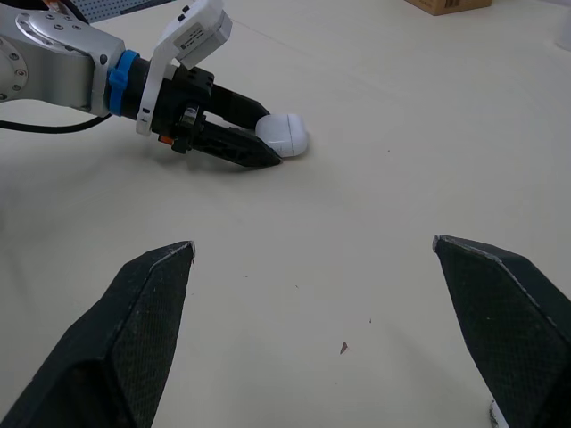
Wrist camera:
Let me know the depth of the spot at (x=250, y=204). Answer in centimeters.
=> 27.6
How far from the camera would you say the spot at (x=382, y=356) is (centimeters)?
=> 18.5
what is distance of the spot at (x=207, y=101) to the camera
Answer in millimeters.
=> 274
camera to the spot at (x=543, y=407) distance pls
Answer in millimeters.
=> 62
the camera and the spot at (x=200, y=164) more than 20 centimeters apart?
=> Yes
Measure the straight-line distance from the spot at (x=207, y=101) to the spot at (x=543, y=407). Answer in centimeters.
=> 26.9
